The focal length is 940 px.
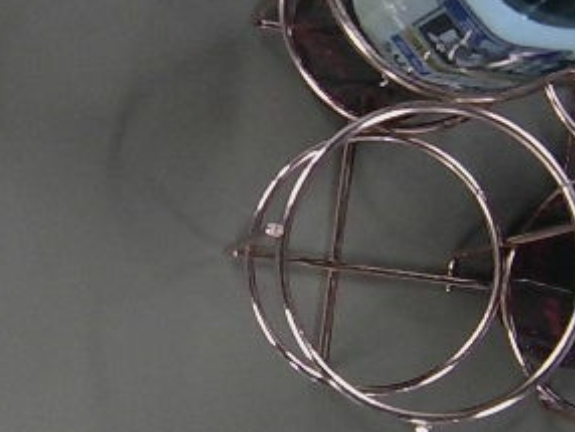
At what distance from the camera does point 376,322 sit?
0.373 metres

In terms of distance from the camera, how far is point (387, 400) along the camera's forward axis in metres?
0.371

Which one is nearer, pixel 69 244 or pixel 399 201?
pixel 69 244

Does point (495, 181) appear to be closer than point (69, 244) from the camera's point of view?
No

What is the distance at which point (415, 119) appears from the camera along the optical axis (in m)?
0.372

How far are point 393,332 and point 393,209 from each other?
0.048 metres

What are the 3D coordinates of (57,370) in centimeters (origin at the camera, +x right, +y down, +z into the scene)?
(-8.8, 5.9, 34.9)

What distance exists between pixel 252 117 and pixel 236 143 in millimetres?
12

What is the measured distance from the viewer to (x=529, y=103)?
38.9cm

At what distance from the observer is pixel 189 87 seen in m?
0.365

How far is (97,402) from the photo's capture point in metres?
0.351

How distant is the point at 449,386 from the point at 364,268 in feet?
0.190

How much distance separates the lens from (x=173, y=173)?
0.362 metres

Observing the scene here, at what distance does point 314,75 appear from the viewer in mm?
371

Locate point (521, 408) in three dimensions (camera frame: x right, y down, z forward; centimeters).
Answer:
(9.2, 7.7, 38.1)

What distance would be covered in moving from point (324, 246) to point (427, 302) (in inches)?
1.82

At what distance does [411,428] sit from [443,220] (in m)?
0.083

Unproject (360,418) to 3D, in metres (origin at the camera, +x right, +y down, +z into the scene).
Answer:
(0.028, 0.080, 0.369)

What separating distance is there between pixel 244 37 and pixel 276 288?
0.099 m

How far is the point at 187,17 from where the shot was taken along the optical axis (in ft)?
1.203
